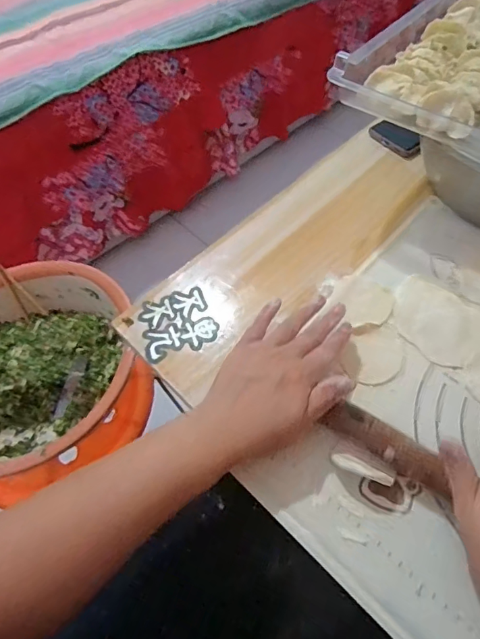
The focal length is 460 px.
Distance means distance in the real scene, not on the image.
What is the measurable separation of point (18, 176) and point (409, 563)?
0.90 meters

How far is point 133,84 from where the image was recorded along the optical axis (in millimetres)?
936

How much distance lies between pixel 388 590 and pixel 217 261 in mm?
350

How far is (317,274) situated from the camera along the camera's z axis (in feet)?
1.67

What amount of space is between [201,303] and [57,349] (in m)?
0.29

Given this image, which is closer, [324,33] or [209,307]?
[209,307]

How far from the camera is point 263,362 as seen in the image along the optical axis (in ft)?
1.33

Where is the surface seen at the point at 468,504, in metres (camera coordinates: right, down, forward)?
(0.165, 0.131, 0.342)

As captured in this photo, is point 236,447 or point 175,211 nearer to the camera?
point 236,447

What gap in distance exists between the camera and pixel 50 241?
3.497ft

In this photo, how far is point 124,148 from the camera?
3.375ft

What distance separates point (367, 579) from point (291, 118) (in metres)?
1.24

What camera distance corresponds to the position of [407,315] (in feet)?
1.54

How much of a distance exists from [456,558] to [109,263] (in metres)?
1.04

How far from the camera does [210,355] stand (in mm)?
480

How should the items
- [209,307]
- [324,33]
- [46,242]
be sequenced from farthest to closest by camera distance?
[324,33]
[46,242]
[209,307]

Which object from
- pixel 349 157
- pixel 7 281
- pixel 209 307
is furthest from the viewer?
pixel 7 281

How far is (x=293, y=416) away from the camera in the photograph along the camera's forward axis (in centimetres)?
38.0

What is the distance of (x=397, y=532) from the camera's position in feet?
1.25

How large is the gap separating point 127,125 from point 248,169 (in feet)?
1.40

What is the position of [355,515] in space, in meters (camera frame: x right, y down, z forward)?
(0.094, 0.154, 0.389)

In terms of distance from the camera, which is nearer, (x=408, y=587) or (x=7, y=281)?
(x=408, y=587)

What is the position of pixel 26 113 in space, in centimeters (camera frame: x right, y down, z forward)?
(-38.8, -37.8, 83.4)
